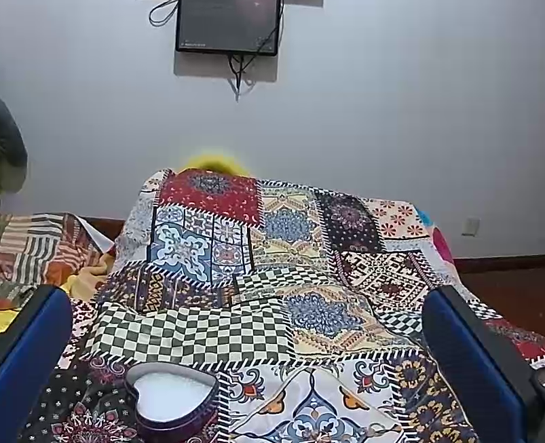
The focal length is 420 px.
Do you think the spot at pixel column 19, row 238 or the spot at pixel column 385, row 95 is closer to the camera? Reply in plain English.
Answer: Out of the spot at pixel column 19, row 238 and the spot at pixel column 385, row 95, closest to the camera is the spot at pixel column 19, row 238.
distance camera the spot at pixel column 224, row 338
Report lengths in metres. Reply in plain English.
Answer: The spot at pixel column 224, row 338 appears at a camera distance of 0.51 metres.
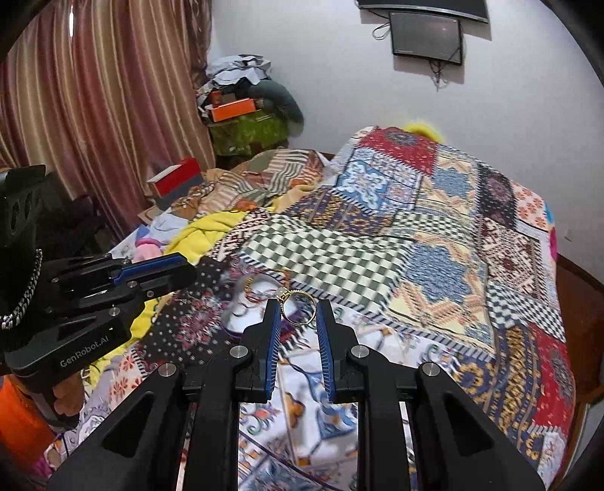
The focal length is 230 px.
Do you think the spot at pixel column 162, row 285 or the spot at pixel column 293, row 377 is closer to the camera? Reply in plain English.
Answer: Out of the spot at pixel column 162, row 285 and the spot at pixel column 293, row 377, closest to the camera is the spot at pixel column 162, row 285.
distance camera the spot at pixel column 415, row 125
Report lengths in metres. Reply in plain English.
Answer: The spot at pixel column 415, row 125 appears at a camera distance of 1.13 metres.
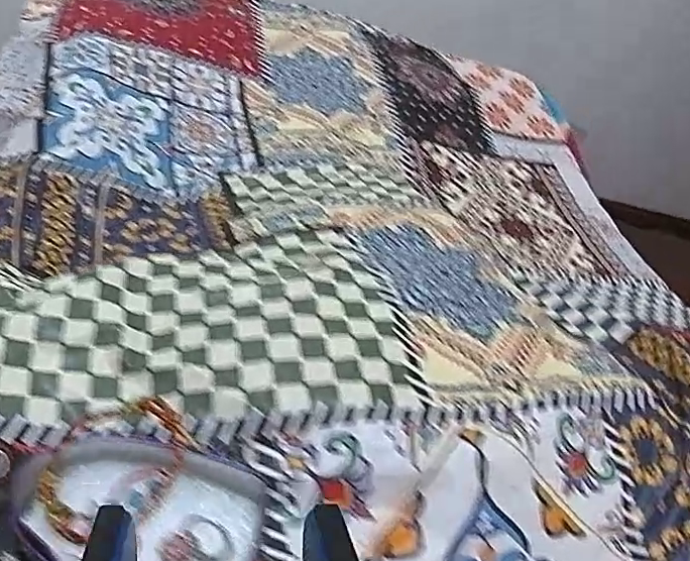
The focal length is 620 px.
Do you think the spot at pixel column 280, row 304 or the spot at pixel column 277, row 411 is closer to the camera? Reply in plain English.
Answer: Out of the spot at pixel column 280, row 304 and the spot at pixel column 277, row 411, closest to the camera is the spot at pixel column 277, row 411.
distance camera the spot at pixel column 313, row 299
Report lengths in metres. Reply in plain English.
Answer: The spot at pixel column 313, row 299 appears at a camera distance of 0.34 metres.
